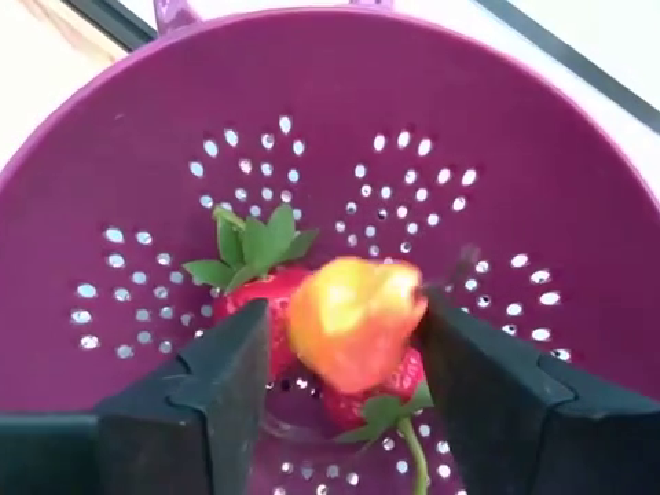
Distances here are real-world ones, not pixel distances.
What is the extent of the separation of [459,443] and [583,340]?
0.06m

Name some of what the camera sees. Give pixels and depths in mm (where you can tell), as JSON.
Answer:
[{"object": "colander", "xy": [327, 206]}, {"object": "fruit", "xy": [354, 323], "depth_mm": 105}]

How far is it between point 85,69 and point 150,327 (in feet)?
0.85

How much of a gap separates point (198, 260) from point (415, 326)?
2.64 inches

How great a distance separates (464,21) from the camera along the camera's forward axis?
1.213 ft

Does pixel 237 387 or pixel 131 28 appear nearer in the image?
pixel 237 387

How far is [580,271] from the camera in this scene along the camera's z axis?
124 mm

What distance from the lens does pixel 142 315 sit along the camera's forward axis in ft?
0.41

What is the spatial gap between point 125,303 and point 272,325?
0.132 feet

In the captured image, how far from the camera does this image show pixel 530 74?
11.0 cm

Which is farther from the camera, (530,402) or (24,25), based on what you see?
(24,25)

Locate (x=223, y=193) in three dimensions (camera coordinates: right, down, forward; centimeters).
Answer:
(-3.1, -1.6, 13.1)

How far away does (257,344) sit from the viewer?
0.09 metres

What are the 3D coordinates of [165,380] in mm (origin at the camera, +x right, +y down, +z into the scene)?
(-24, 20, 65)

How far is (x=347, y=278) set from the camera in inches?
4.33

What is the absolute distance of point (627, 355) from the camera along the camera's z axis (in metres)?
0.11

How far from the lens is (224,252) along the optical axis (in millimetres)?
134

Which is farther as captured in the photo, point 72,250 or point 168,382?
point 72,250
